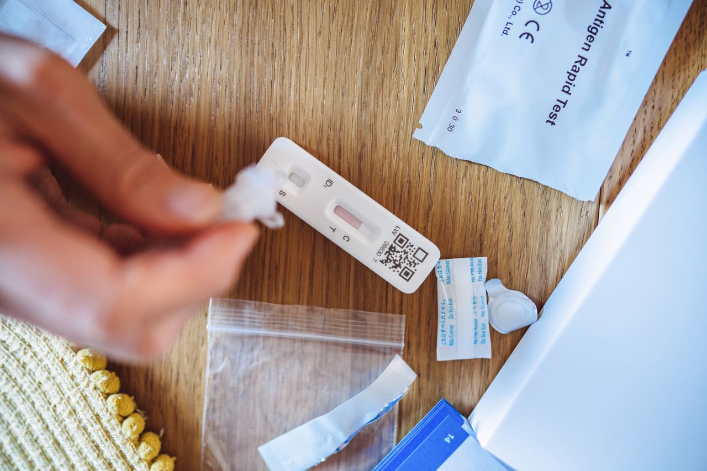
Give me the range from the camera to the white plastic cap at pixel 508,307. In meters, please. 0.202 m
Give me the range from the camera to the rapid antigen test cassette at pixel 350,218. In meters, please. 0.203 m
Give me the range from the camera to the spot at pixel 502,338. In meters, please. 0.211 m
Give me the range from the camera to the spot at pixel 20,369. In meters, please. 0.194 m
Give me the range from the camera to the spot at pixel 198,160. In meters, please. 0.207 m
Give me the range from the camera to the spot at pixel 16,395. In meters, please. 0.193 m
